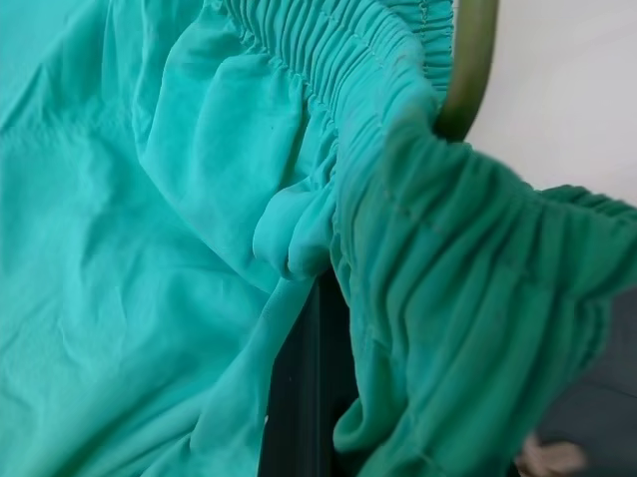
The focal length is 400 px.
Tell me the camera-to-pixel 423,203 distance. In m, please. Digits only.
0.068
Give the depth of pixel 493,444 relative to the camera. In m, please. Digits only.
0.062
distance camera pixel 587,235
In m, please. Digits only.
0.067
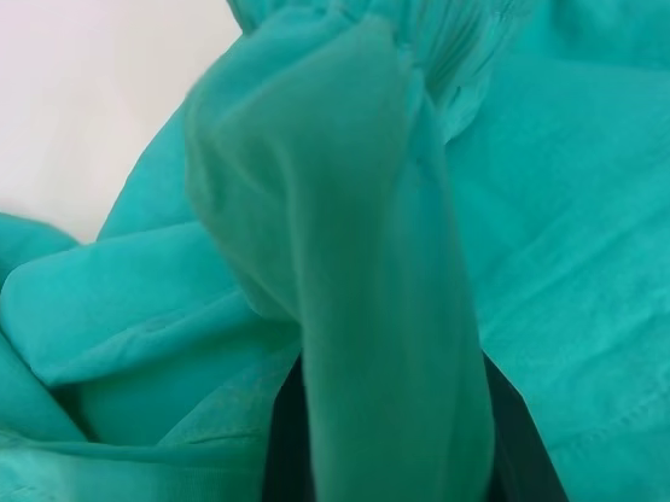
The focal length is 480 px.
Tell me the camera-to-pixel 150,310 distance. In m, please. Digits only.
0.114
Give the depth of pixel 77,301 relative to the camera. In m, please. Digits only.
0.120
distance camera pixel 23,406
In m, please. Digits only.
0.110
